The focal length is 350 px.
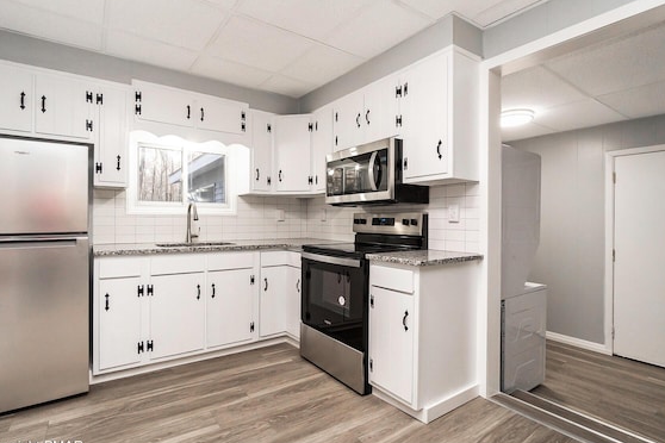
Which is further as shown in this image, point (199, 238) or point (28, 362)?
point (199, 238)

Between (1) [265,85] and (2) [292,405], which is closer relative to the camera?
(2) [292,405]

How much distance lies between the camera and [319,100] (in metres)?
3.63

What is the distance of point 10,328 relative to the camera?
6.61ft

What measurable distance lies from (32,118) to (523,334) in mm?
3952

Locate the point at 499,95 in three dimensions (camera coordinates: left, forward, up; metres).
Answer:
(-1.18, 2.55, 0.89)

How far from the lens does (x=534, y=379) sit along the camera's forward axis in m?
2.87

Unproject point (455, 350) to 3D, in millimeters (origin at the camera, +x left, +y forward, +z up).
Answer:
(-790, 2350, -833)

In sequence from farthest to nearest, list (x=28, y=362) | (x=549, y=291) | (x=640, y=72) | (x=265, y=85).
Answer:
(x=549, y=291), (x=265, y=85), (x=640, y=72), (x=28, y=362)

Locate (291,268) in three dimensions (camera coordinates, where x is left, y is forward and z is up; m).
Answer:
(0.39, 3.27, -0.43)

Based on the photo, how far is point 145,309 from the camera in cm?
260

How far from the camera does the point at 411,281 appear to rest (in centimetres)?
213

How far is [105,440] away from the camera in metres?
1.85

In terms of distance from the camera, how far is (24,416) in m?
2.04

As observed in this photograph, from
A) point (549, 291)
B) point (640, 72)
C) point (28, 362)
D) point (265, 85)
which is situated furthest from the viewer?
point (549, 291)

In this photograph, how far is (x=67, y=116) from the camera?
2564 millimetres

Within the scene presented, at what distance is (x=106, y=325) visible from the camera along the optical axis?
246 centimetres

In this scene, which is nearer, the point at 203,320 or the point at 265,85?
the point at 203,320

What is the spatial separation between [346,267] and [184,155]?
2088 millimetres

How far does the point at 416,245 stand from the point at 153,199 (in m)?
2.43

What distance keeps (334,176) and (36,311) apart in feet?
7.49

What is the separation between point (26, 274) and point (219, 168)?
6.51ft

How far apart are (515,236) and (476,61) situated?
129 cm
